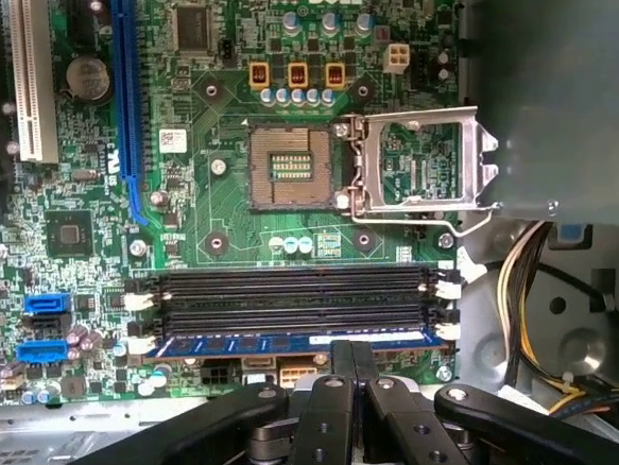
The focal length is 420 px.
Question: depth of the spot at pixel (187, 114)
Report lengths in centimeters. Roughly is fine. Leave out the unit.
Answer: 21

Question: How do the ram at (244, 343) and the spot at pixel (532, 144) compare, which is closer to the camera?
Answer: spot at pixel (532, 144)

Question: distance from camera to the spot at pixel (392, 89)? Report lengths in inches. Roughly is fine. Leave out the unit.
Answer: 8

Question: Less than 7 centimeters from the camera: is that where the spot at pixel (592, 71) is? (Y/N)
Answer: N

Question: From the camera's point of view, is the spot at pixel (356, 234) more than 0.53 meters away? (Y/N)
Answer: N

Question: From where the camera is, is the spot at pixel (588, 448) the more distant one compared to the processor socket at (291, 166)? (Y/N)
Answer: N

